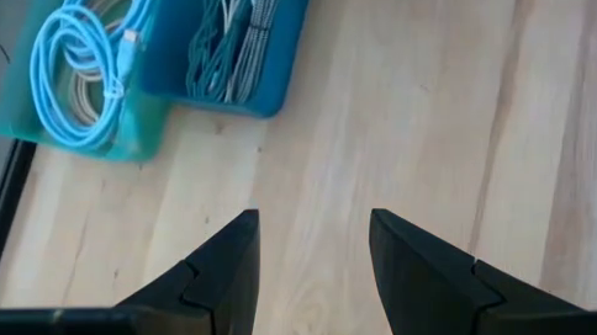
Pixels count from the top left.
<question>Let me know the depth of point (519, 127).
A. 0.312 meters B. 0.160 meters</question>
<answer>A</answer>
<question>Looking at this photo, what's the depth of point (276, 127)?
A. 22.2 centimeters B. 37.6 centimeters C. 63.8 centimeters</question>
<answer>B</answer>
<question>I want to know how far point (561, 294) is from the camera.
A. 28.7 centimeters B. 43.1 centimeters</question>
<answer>A</answer>
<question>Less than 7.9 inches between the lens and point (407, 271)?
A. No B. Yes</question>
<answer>B</answer>
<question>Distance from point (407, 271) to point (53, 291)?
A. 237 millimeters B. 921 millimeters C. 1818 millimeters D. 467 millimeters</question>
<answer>D</answer>
